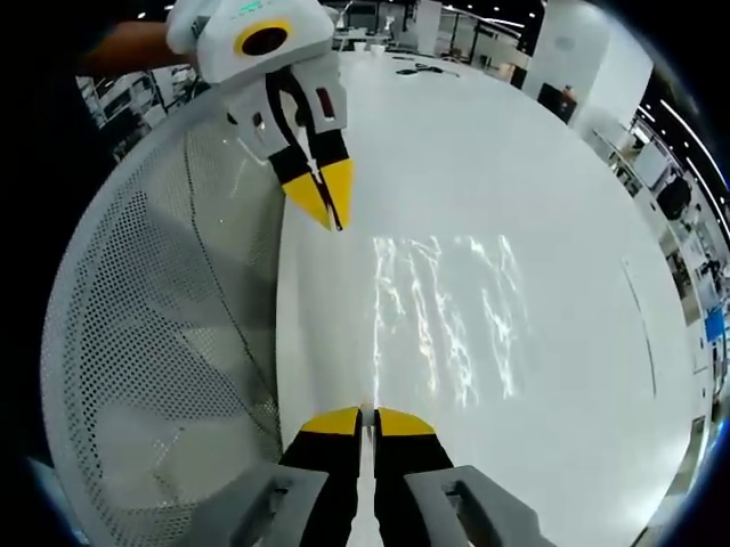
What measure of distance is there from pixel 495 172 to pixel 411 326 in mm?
294

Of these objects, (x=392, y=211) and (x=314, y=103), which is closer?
(x=314, y=103)

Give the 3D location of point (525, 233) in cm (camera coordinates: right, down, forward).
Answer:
(20.3, -7.5, 25.2)

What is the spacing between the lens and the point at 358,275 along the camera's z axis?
8.38 inches

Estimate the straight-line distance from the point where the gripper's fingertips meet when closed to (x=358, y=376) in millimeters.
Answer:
52

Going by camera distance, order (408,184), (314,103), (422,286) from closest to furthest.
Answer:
(314,103)
(422,286)
(408,184)

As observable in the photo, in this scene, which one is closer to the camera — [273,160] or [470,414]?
[273,160]

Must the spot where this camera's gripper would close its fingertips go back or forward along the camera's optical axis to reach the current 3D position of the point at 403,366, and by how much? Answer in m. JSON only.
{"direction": "forward", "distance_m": 0.053}

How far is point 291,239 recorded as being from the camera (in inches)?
8.92

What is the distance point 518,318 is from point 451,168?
22.6 centimetres

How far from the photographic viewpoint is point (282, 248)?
222mm

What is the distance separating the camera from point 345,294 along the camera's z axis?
204 millimetres

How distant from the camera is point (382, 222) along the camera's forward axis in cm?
24.0

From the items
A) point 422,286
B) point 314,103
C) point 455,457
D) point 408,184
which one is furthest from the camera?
point 408,184

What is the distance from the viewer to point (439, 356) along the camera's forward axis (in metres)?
0.185

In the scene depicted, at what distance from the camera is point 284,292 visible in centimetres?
20.2

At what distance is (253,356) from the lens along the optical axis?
0.581 ft

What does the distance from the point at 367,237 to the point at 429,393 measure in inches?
6.05

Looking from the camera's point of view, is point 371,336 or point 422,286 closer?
point 371,336

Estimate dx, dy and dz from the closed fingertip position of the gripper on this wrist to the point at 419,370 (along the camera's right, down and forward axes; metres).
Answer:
(0.031, 0.007, 0.052)

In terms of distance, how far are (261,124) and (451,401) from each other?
23.5 cm

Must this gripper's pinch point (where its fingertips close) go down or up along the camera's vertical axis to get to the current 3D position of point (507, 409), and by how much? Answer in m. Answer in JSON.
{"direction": "down", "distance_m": 0.047}

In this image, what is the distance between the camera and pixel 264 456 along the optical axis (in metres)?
0.143

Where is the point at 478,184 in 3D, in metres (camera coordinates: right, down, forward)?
(0.157, -0.151, 0.284)

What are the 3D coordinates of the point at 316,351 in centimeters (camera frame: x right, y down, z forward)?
(-3.9, 4.7, 18.2)

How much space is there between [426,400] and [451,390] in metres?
0.023

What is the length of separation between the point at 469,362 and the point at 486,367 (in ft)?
0.058
